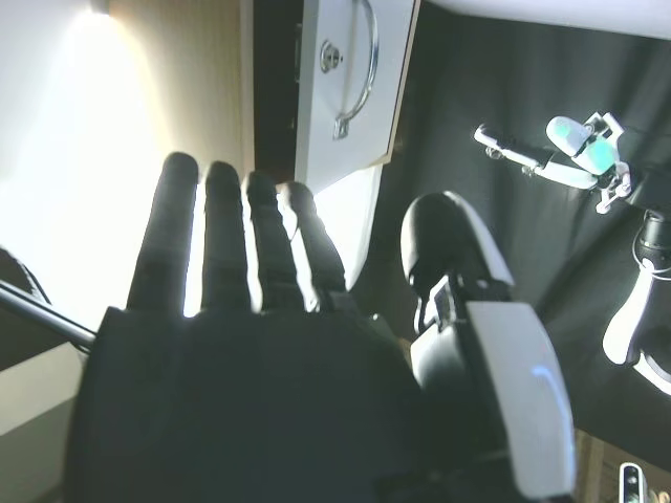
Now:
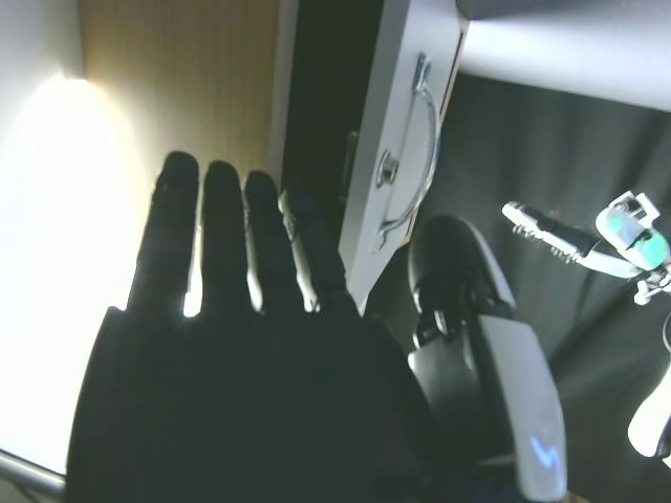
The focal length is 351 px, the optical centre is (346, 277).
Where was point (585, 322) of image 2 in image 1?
[578, 255]
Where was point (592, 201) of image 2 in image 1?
hidden
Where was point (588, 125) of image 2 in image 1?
[578, 55]
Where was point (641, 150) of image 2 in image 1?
[629, 77]
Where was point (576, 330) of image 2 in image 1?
[569, 264]
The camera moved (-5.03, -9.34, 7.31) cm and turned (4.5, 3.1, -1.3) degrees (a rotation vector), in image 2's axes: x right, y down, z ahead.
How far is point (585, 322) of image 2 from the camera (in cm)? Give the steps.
Same point in image 1: (578, 255)
Lens distortion: small
Corrected for the turn = (578, 255) rotated by (-4.5, -3.1, 1.3) degrees = (551, 288)
Shift in x = 551 - 585 = -34 px
Pixels from centre = 551 - 346 = 205 px
Depth = (focal length × move right - pixels from centre × move ahead) / shift = (351 × (-5.03) - 205 × 7.31) / (-34) = (-1765.53 - 1498.55) / (-34) = -3264.08 / (-34) = 96.0 cm
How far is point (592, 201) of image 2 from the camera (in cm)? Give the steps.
Same point in image 1: hidden, so can't triangulate
Estimated depth ≈ 84.0 cm
